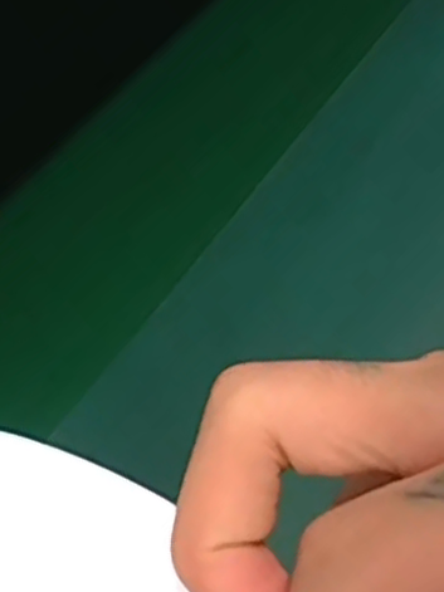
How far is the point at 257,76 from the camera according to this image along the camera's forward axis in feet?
2.490

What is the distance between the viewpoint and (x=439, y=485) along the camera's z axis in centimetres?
13.0

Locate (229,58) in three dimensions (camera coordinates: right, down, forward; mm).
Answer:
(7, -227, 763)

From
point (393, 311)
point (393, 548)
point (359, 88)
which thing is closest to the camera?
point (393, 548)

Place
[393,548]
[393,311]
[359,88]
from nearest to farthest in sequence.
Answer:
[393,548] < [393,311] < [359,88]

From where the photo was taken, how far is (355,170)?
489mm

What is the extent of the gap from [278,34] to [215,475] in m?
0.653

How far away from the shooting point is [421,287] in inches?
18.39

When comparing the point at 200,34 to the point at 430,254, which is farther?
the point at 200,34

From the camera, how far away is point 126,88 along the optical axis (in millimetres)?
826

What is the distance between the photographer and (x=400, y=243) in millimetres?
472

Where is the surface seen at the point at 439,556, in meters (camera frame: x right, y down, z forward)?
(0.033, 0.039, 0.126)

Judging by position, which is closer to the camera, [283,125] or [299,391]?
[299,391]

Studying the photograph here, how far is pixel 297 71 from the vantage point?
2.442 ft

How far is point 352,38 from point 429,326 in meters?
0.352

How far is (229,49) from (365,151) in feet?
1.029

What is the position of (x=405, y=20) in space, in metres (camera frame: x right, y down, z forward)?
(0.132, -0.198, 0.568)

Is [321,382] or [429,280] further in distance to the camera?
[429,280]

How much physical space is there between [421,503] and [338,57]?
2.135ft

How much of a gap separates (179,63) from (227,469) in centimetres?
69.9

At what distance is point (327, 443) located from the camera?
14.3 cm

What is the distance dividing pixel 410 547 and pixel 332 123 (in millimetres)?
400

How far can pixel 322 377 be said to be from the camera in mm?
145
